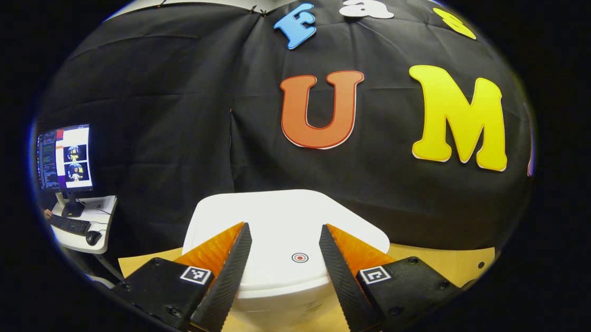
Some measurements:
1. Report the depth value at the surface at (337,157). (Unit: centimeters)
49.1 centimeters
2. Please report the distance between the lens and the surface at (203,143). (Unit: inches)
25.8 inches
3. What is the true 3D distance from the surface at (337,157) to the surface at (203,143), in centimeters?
56.4 centimeters
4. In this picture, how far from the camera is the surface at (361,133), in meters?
0.440 meters
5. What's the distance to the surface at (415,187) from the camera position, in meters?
0.365 meters
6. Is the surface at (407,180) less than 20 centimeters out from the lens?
no
